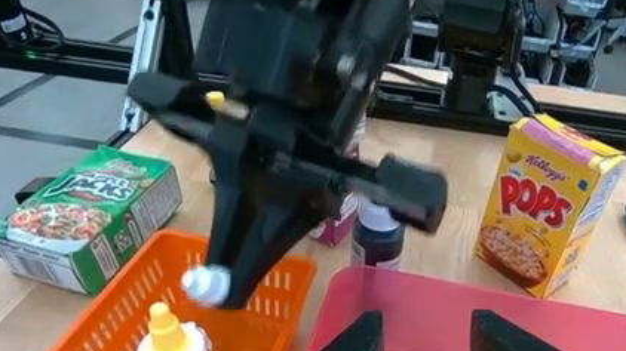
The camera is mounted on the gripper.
If the picture were gradually cropped from its left side, which of the white cap at (206, 280) or the small dark bottle at (379, 230) would survive longer?
The small dark bottle.

To swap the small dark bottle at (379, 230) and the white cap at (206, 280), which way should someone at the camera slide the small dark bottle at (379, 230), left or right?
Left.

